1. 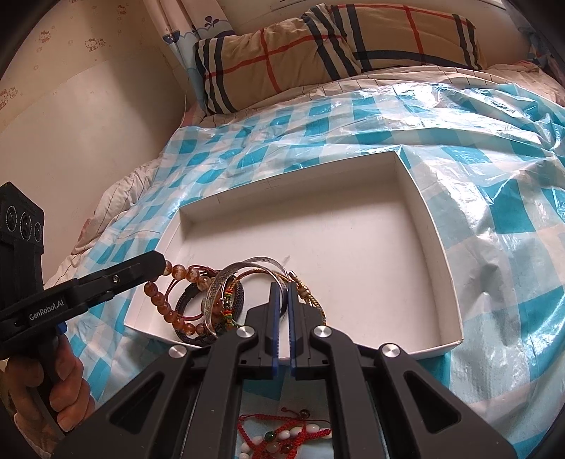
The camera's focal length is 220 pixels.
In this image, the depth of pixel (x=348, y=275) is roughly 6.5 inches.
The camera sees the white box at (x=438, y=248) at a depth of 4.4 inches.
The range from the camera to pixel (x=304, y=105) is 21.1 inches.
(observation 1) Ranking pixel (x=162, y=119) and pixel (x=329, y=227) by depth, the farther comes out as pixel (x=162, y=119).
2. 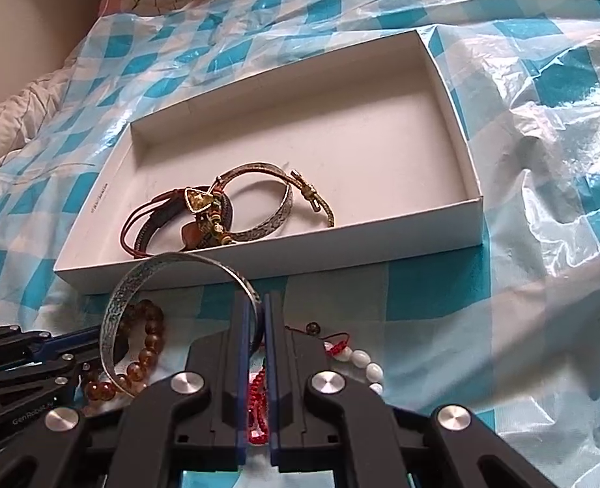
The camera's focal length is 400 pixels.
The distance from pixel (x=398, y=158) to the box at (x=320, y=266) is 3.7 inches.
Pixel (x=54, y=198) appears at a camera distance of 15.3 inches.
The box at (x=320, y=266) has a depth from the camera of 8.6 inches.
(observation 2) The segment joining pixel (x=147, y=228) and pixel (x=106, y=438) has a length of 9.5 inches.
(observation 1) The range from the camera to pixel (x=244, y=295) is 7.4 inches.
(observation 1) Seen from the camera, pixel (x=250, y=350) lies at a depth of 2.9 inches.
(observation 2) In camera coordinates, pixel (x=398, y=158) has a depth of 10.0 inches.
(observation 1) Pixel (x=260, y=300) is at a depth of 7.0 inches.
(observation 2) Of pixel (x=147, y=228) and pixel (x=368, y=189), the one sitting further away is pixel (x=147, y=228).
